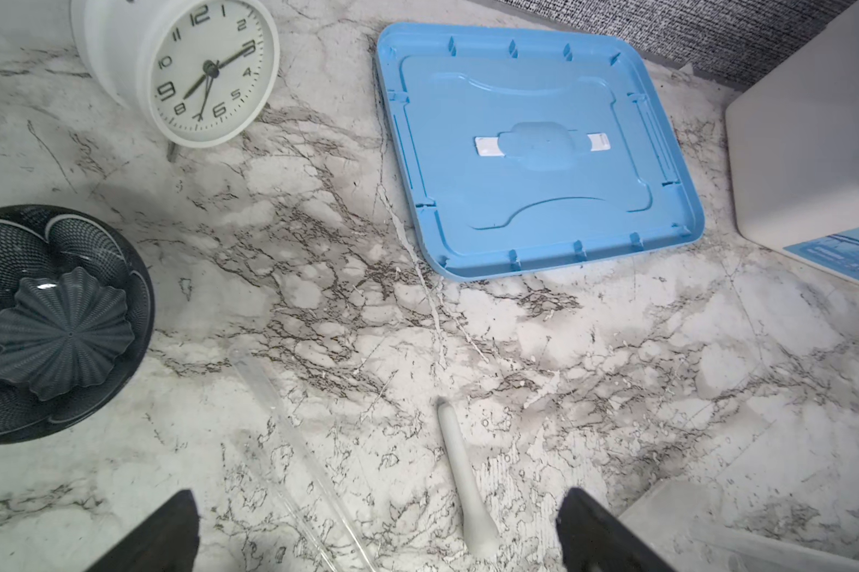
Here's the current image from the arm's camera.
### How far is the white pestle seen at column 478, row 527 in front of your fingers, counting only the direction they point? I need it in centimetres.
roughly 10.0 cm

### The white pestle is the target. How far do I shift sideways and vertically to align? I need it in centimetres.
7.4 cm right, then 15.6 cm down

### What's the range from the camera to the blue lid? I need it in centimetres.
roughly 36.4 cm

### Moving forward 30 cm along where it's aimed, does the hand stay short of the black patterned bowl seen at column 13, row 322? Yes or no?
no

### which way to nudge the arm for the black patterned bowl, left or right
left

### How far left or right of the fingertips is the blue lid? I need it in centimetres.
17.6 cm right

